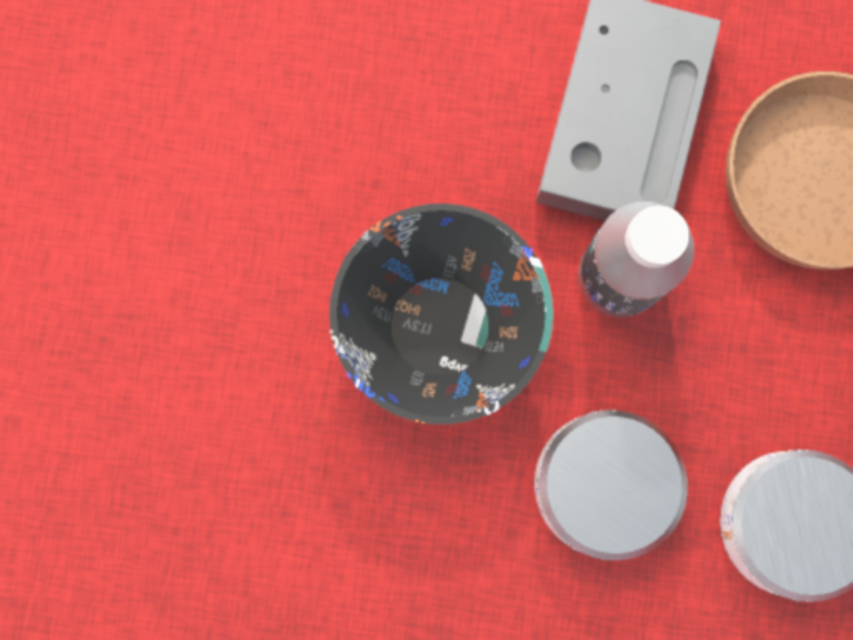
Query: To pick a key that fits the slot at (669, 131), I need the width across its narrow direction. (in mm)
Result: 17 millimetres
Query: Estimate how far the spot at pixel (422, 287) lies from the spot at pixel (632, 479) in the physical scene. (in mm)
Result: 170 millimetres
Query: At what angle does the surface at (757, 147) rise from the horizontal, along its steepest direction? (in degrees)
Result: 0°
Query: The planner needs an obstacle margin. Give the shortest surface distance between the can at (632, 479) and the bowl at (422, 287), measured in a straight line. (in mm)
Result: 41 millimetres
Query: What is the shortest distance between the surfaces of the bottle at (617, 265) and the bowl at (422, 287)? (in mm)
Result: 27 millimetres
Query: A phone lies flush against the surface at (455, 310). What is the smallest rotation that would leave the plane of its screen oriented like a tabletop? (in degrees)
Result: 0°
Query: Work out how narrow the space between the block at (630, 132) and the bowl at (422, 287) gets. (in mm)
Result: 45 millimetres
